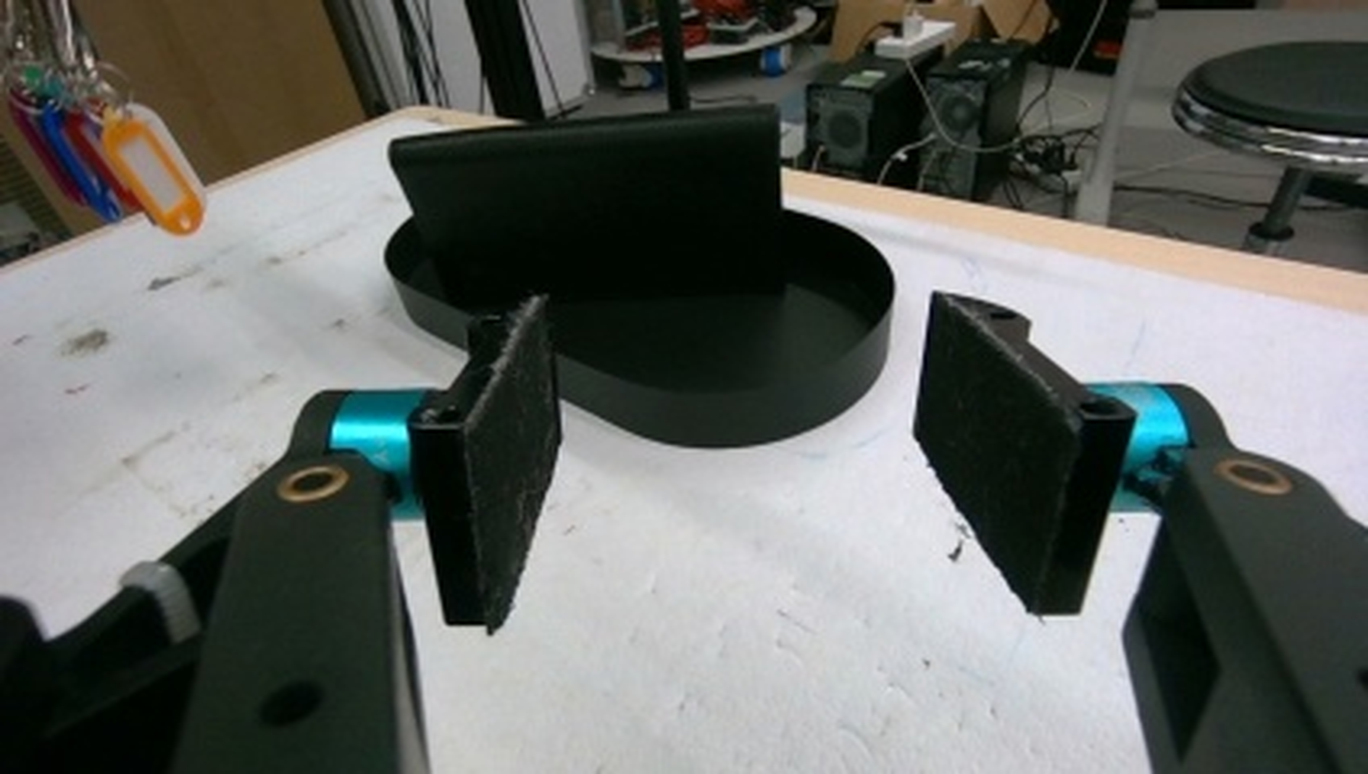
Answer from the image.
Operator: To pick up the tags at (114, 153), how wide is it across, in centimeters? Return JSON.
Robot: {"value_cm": 2.4}
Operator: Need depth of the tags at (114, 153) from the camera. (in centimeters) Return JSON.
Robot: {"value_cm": 26.8}
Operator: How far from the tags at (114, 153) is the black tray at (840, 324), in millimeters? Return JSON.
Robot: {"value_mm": 310}
